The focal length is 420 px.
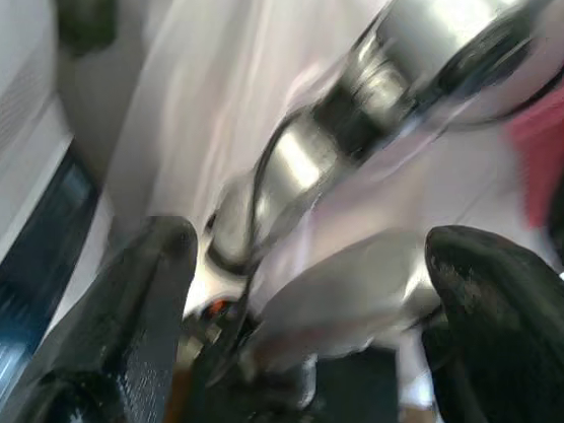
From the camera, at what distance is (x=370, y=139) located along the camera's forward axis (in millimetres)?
234

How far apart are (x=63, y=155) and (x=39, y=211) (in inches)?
2.70

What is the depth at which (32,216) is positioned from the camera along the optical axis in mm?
376

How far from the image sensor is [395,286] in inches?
14.36

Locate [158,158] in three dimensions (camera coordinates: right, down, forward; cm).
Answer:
(-14.9, -6.4, 49.4)

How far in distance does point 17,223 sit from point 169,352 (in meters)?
0.343

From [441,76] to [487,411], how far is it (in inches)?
6.34

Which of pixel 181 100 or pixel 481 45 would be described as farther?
pixel 181 100

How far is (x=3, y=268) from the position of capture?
1.126 feet

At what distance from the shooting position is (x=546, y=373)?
0.064 meters

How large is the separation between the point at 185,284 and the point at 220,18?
1.138 ft

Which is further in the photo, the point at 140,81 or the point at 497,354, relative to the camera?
the point at 140,81

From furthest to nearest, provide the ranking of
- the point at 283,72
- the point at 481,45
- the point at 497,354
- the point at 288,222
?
the point at 283,72, the point at 288,222, the point at 481,45, the point at 497,354

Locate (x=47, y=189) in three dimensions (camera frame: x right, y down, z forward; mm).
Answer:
(-230, -22, 396)

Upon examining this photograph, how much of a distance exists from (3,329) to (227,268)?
0.202 metres

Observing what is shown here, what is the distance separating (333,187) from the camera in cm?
26.2

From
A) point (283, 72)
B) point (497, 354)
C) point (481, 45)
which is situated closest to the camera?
point (497, 354)

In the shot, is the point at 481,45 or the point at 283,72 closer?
the point at 481,45

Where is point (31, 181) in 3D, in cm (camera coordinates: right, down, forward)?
(-22.6, -2.8, 36.5)

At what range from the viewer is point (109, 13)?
0.419 metres

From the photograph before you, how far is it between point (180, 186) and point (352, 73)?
0.341 meters

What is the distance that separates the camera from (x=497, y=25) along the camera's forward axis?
0.596ft

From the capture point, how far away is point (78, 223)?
17.97 inches
